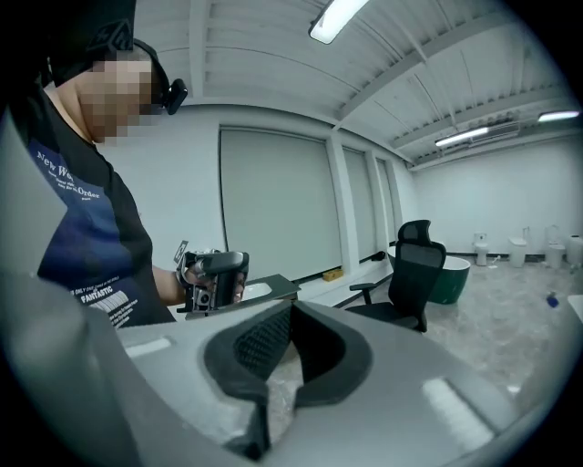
Compute the depth of pixel <285, 150> in camera coordinates. Use m.
1.7 m.
What distance separates pixel <259, 122> from the camera? Use m.
1.4 m.
What's the z-distance of pixel <339, 274> from the camera? Use m.
1.8 m.
farther from camera: pixel <240, 174> or pixel <279, 283>?
Pixel <240, 174>.
Please tell me the depth of pixel <235, 207> as seen from the camera. Use m.
1.4 m.
I want to know how far pixel <360, 259> is from the camera. Use m.
2.2 m.
How far would I have to move to get from pixel <285, 150> to pixel <235, 207> in a straight line? Use m.
1.0 m.
Can you measure pixel <240, 174> to pixel <339, 274>? Use m.
1.8 m.
